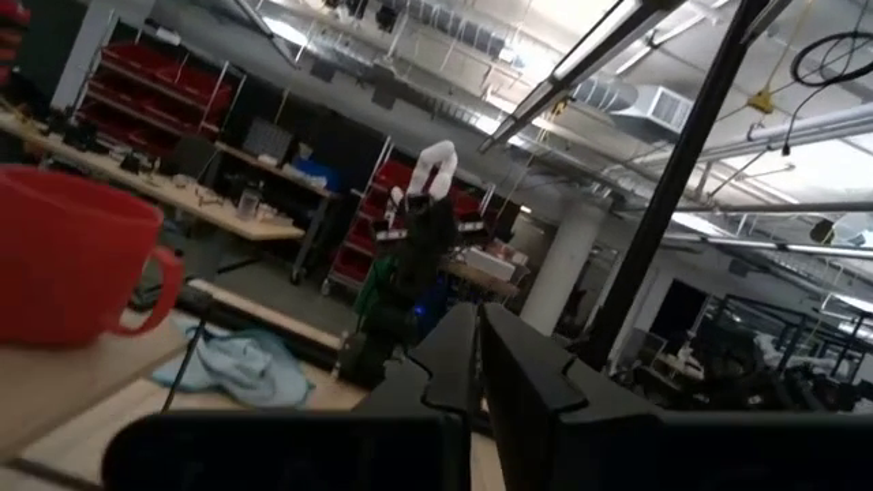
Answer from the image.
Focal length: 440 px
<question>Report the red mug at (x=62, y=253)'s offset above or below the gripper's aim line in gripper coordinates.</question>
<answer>Down 3.0cm.</answer>
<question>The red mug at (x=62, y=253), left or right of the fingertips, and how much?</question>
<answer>Left 22.2cm.</answer>
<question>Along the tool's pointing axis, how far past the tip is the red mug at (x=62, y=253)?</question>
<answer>13.2cm.</answer>
